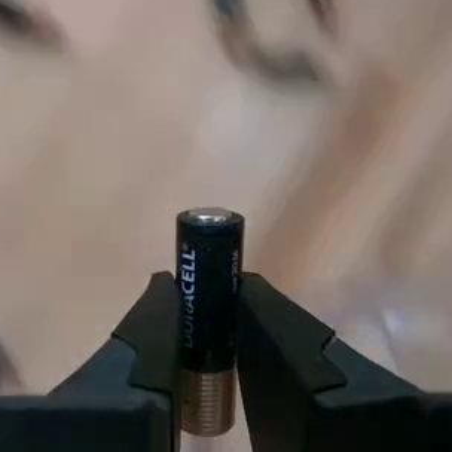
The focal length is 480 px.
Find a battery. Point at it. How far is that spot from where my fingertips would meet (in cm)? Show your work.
Where the fingertips would meet: at (214, 299), depth ≈ 11.0 cm
Battery: at (207, 225), depth ≈ 9.0 cm
Forward = object depth - fingertip depth = 9.0 - 11.0 = -2.0 cm
Right of the fingertips ≈ -0.3 cm
Down from the fingertips ≈ -1.7 cm
Total distance = √(forward² + right² + down²) = √((-2.0)² + (-0.3)² + (-1.7)²) = 2.6 cm
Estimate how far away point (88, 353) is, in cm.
25.9
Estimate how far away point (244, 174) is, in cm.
27.4
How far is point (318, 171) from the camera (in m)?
0.282
